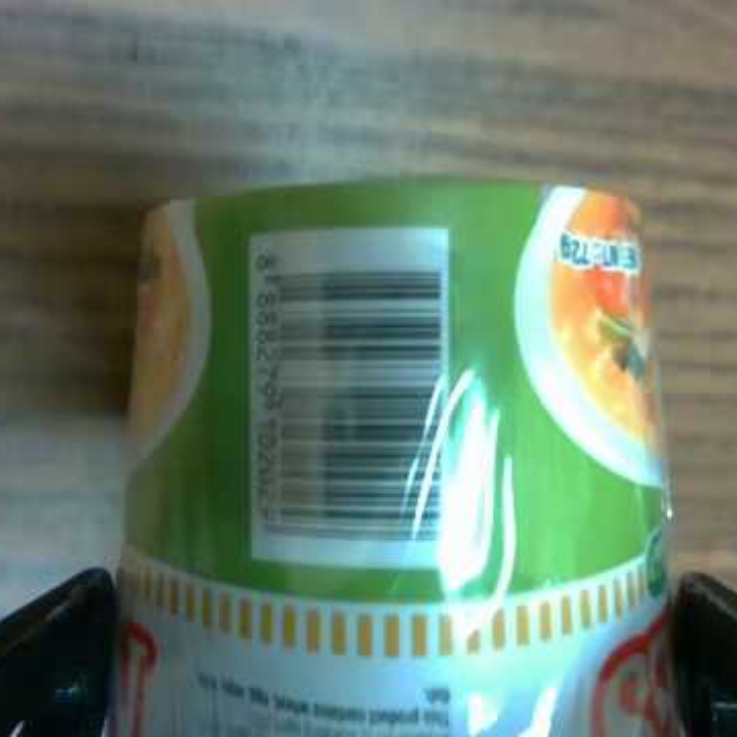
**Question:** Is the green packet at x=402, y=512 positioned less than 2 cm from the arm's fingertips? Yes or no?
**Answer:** No

